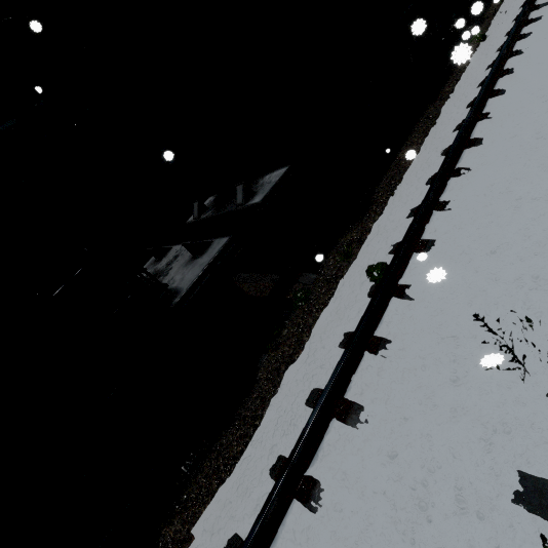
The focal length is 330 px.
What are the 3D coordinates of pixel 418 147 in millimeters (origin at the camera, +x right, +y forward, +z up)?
(2885, 6332, 2539)

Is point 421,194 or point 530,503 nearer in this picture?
point 530,503

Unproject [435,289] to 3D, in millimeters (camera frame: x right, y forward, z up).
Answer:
(1800, 3560, -171)

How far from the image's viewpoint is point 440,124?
635 cm

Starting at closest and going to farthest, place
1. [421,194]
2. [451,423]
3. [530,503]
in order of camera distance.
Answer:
[530,503] → [451,423] → [421,194]

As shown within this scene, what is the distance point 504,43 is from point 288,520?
8.95 metres

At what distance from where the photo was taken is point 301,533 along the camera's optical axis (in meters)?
2.79

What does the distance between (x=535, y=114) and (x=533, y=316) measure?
3.66m

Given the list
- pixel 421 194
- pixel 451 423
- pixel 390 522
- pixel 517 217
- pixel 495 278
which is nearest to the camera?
pixel 390 522

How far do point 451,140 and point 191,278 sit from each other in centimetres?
497

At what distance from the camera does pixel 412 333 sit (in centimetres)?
340

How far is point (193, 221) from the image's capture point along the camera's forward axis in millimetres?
6627

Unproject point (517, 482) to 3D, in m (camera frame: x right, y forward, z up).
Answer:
(1.61, 2.12, -1.37)

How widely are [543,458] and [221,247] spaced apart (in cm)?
371

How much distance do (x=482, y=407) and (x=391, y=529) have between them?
1136 mm

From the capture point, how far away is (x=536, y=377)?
243 cm

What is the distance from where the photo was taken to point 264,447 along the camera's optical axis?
12.2 ft

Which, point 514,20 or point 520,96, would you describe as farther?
point 514,20

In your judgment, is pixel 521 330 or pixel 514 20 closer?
pixel 521 330

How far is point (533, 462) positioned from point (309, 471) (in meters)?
1.77

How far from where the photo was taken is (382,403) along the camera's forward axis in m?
3.08

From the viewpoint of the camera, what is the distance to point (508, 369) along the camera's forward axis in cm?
245

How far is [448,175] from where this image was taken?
4.77m
